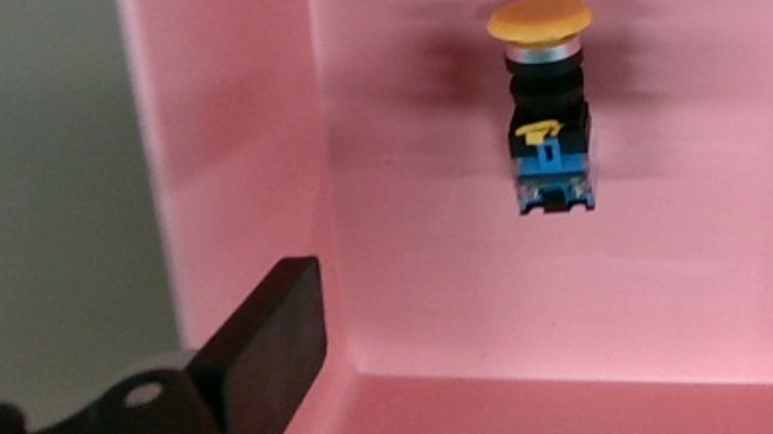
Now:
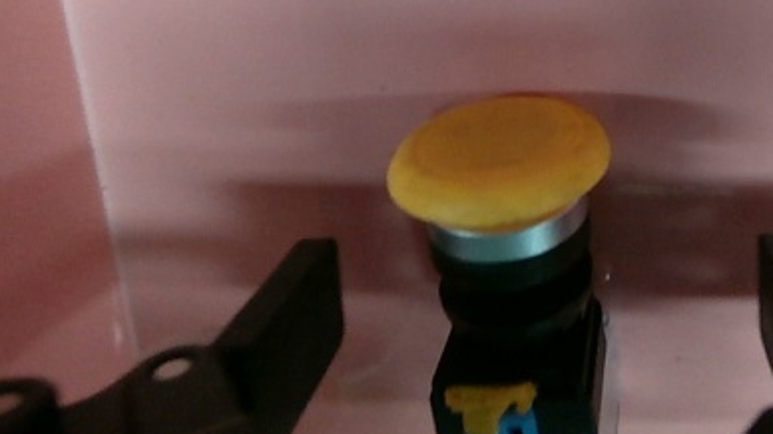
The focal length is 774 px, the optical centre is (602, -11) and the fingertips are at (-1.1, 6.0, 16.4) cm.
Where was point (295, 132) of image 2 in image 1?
[427, 19]
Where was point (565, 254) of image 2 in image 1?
[573, 62]
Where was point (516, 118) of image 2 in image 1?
[545, 3]
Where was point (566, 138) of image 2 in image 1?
[572, 8]
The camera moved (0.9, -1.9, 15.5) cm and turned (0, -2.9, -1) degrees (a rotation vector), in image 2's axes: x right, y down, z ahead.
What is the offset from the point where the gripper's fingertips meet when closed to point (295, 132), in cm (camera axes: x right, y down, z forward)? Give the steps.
In image 1: (427, 19)
Lens distortion: small
Without the rotation = (427, 19) rotated by (0, 2.9, 1) degrees = (467, 16)
Disparity in x = 467 - 295 = 172 px
Pixels from centre = 467 - 602 = -135 px
Depth = (focal length · move right - pixels from centre · move ahead) / disparity = (774 · 0.9 - (-135) · 15.5) / 172 = (696.6 - (-2092.5)) / 172 = 2789.1 / 172 = 16.2 cm
Right of the camera = (x - centre x) · depth / focal length = (295 - 602) · 16.2 / 774 = -6.4 cm
Down from the camera = (y - centre y) · depth / focal length = (132 - (-11)) · 16.2 / 774 = 3.0 cm
From the fingertips = (right, down, depth) - fingertips = (-6.4, 3.0, 16.2) - (-1.1, 6.0, 16.4) = (-5.3, -3.0, -0.2) cm
Between the fingers? no
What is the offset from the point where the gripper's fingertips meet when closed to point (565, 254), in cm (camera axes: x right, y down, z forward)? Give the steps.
In image 1: (573, 62)
Lens distortion: small
Without the rotation = (573, 62) rotated by (0, 2.9, 1) degrees = (611, 62)
Disparity in y = 62 - 254 = -192 px
Pixels from centre = 62 - (-11) = 73 px
Depth = (focal length · move down - pixels from centre · move ahead) / disparity = (774 · (-1.9) - 73 · 15.5) / (-192) = (-1470.6 - 1131.5) / (-192) = -2602.1 / (-192) = 13.6 cm
Right of the camera = (x - centre x) · depth / focal length = (565 - 602) · 13.6 / 774 = -0.7 cm
Down from the camera = (y - centre y) · depth / focal length = (254 - (-11)) · 13.6 / 774 = 4.7 cm
From the fingertips = (right, down, depth) - fingertips = (-0.7, 4.7, 13.6) - (-1.1, 6.0, 16.4) = (0.4, -1.3, -2.8) cm
Between the fingers? maybe
